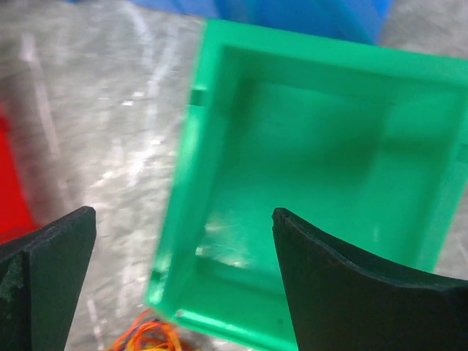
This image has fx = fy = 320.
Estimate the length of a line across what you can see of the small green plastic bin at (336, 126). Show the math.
Physical span ≈ 12.2 cm
Edges: (177, 162), (449, 222)
Span in pixels = sqrt((449 - 177)^2 + (222 - 162)^2) = 279 px
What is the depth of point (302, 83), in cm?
19.2
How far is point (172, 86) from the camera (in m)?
0.23
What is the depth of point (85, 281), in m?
0.26
